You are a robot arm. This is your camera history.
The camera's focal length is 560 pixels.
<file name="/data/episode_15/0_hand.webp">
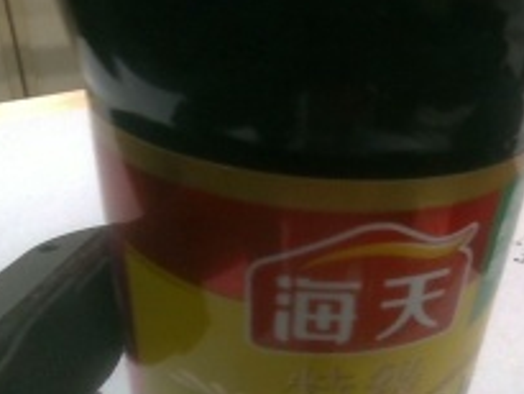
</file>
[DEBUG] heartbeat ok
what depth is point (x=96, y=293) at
~8.2 centimeters
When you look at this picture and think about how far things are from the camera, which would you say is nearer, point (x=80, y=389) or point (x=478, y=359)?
Point (x=80, y=389)
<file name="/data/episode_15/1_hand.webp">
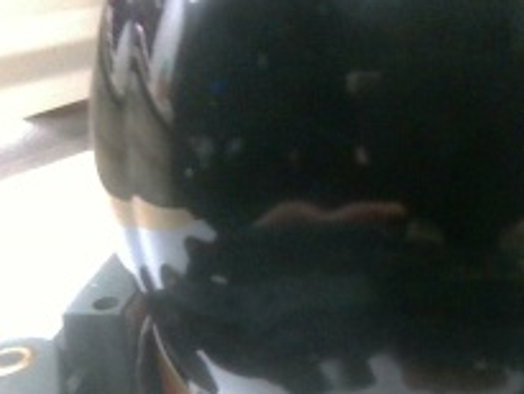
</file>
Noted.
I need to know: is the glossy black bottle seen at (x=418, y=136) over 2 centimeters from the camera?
Yes
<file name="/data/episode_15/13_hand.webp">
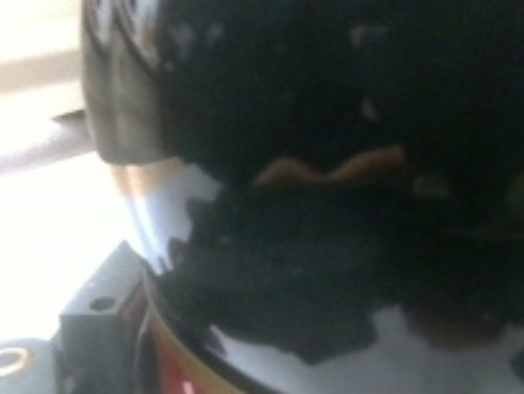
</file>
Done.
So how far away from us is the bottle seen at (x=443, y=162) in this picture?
~4.1 centimeters
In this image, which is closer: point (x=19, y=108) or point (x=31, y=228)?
Point (x=31, y=228)
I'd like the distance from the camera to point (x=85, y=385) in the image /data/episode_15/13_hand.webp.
~7.6 centimeters
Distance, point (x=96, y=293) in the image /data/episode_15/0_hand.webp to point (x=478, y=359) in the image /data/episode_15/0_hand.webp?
~17.6 centimeters
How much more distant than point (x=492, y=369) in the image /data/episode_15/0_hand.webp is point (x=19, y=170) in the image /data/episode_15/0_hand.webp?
~13.9 centimeters
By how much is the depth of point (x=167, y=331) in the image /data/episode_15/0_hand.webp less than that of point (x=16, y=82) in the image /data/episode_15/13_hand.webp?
128.2 centimeters
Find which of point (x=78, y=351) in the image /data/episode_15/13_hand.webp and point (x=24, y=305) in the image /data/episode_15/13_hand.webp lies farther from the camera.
Point (x=24, y=305) in the image /data/episode_15/13_hand.webp
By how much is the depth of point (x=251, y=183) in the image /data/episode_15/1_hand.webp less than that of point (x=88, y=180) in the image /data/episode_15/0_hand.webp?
28.3 centimeters
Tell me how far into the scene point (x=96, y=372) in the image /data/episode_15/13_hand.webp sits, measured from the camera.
~7.7 centimeters
